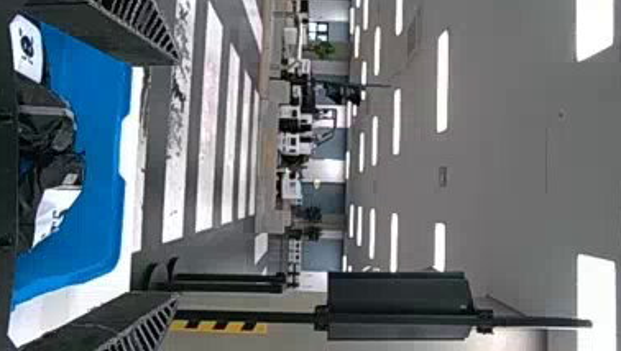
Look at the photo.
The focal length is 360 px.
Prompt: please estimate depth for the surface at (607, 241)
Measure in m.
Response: 1.87

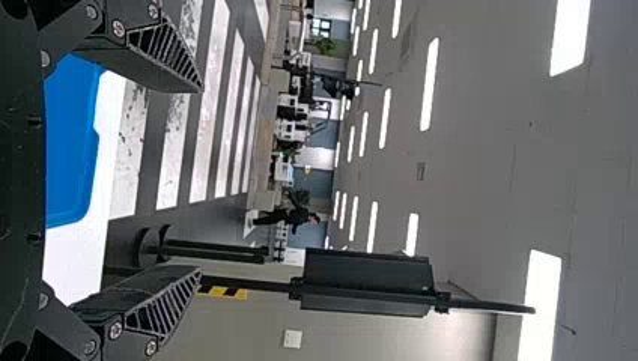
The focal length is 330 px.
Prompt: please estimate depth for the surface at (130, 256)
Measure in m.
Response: 2.15

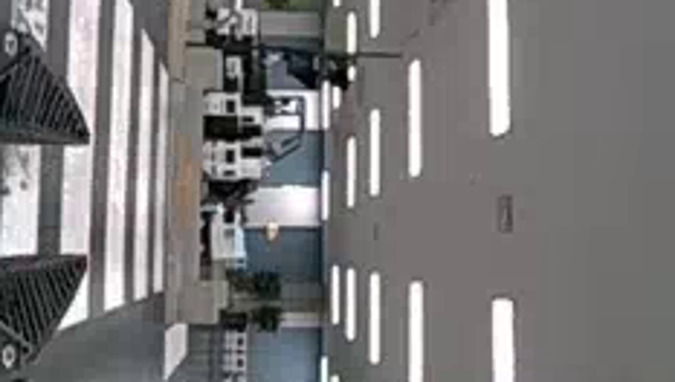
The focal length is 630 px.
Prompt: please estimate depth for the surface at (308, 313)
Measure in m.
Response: 8.99

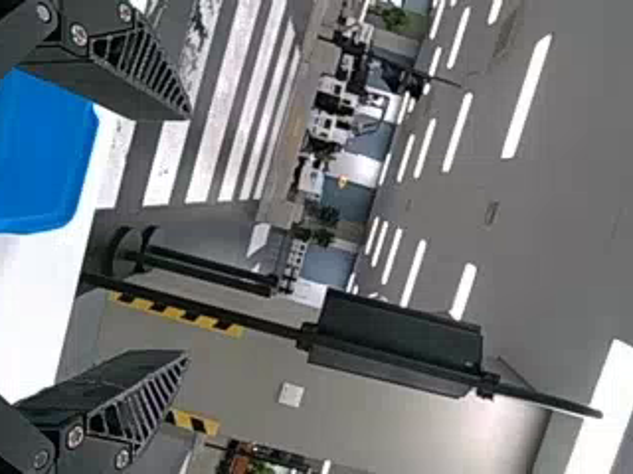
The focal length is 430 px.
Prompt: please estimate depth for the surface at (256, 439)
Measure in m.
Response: 2.45

